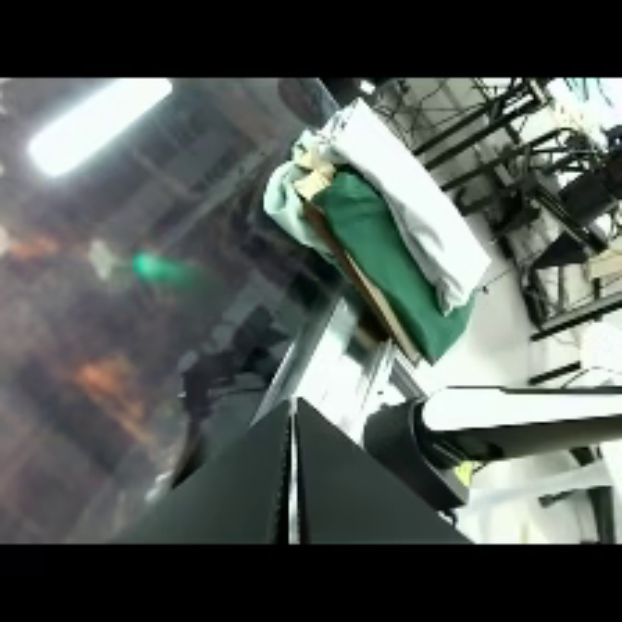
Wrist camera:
From where this photo was taken, how far away is pixel (301, 381)? Tell me briefly.
Pixel (301, 381) has a depth from the camera of 78.9 centimetres.
From where this photo was taken, how far away is pixel (509, 281)? Tell me briefly.
Pixel (509, 281) has a depth from the camera of 342.9 centimetres.
From where this photo was taken, how far away is pixel (442, 118)? Tell me briefly.
Pixel (442, 118) has a depth from the camera of 357.1 centimetres.
From where this photo was taken, how far away is pixel (395, 351)? Tell me briefly.
Pixel (395, 351) has a depth from the camera of 94.7 centimetres.
From where this photo was taken, how far away is pixel (131, 409)? Tell me briefly.
Pixel (131, 409) has a depth from the camera of 60.4 centimetres.
From where this photo was taken, how far away is pixel (18, 401)? Tell me briefly.
Pixel (18, 401) has a depth from the camera of 52.5 centimetres.
